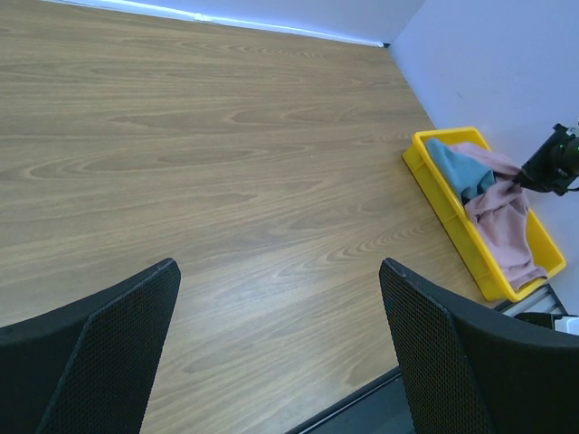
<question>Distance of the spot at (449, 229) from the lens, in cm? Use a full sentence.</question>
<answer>The distance between the lens and the spot at (449, 229) is 70.6 cm.</answer>
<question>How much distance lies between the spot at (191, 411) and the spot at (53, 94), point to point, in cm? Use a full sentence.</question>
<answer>The direct distance between the spot at (191, 411) and the spot at (53, 94) works out to 44.9 cm.</answer>
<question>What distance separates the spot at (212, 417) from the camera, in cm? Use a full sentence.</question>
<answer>The spot at (212, 417) lies at roughly 39.1 cm from the camera.</answer>
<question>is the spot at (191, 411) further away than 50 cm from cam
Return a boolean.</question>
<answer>false</answer>
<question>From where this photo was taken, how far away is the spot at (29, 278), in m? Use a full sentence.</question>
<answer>The spot at (29, 278) appears at a camera distance of 0.374 m.</answer>
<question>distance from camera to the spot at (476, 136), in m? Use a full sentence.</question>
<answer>The spot at (476, 136) lies at roughly 0.843 m from the camera.</answer>
